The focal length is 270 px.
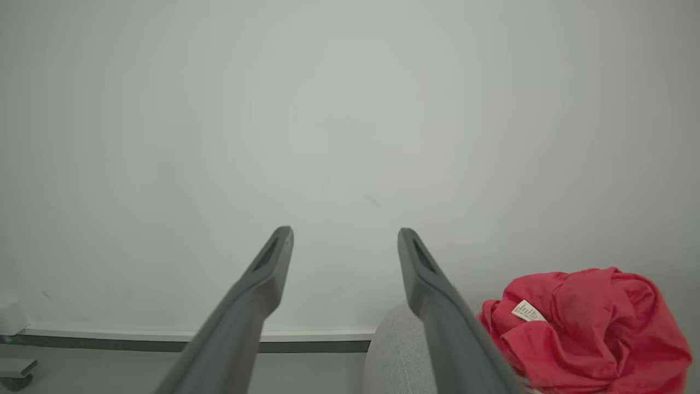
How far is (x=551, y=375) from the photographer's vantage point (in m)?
0.211

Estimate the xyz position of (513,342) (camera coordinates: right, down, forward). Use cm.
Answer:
(14.9, 11.1, 23.1)

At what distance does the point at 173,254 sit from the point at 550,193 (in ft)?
3.011

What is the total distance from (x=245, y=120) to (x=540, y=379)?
1.993ft

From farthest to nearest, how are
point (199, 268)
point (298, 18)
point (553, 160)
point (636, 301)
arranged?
1. point (199, 268)
2. point (553, 160)
3. point (298, 18)
4. point (636, 301)

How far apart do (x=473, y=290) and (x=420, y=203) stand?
29.0cm

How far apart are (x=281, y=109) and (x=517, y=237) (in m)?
0.622

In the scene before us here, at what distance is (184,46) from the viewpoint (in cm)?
50.6

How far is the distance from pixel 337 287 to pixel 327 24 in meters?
0.580

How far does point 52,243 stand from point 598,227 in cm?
136.7

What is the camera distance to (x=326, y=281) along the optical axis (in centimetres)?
68.4

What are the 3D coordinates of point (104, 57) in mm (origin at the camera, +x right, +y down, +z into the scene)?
(-483, -321, 510)

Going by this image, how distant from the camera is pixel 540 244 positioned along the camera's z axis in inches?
25.30

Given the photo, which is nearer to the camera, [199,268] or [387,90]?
[387,90]

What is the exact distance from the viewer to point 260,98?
540 millimetres

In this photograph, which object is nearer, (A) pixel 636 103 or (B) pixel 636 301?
(B) pixel 636 301

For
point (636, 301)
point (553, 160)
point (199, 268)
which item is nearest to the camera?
point (636, 301)

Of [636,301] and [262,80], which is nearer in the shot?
[636,301]

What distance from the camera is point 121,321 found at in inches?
28.66

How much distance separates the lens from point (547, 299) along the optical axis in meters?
0.273

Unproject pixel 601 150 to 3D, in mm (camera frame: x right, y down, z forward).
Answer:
(571, -149, 564)

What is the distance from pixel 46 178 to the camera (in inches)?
23.36

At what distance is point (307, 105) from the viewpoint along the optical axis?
54.4cm
